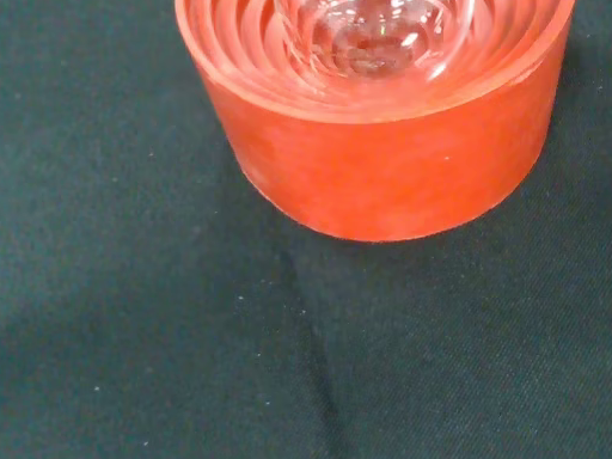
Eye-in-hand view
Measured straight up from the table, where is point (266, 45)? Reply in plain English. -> It's 1.3 inches up.
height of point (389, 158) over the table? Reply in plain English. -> Its height is 1.4 inches.
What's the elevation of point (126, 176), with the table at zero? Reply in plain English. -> It's 0.0 inches up.
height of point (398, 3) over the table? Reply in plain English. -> Its height is 1.9 inches.
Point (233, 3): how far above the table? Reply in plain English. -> It's 1.6 inches up.
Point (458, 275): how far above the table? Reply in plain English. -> It's 0.0 inches up.
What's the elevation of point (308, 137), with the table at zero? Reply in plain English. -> It's 1.7 inches up.
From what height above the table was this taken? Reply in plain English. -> The camera is at 6.5 inches.
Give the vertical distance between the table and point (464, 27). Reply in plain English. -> It's 1.5 inches up.
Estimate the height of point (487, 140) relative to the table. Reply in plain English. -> It's 1.2 inches up.
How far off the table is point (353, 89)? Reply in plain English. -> It's 1.3 inches up.
